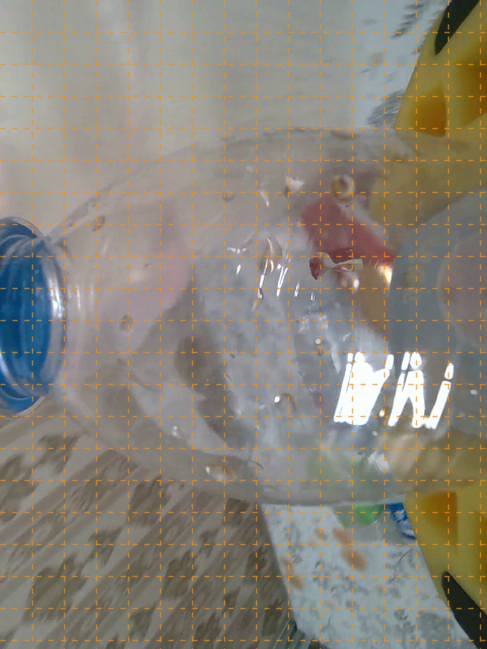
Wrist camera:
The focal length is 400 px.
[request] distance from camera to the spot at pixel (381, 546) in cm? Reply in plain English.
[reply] Somewhere near 52.1cm.
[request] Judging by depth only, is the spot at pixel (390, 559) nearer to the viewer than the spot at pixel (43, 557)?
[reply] no
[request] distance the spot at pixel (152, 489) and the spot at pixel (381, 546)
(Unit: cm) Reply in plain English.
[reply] About 31.4cm.
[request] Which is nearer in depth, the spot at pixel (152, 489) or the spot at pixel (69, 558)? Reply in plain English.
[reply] The spot at pixel (69, 558) is in front.
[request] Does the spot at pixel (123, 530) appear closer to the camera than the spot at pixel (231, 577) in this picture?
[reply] yes
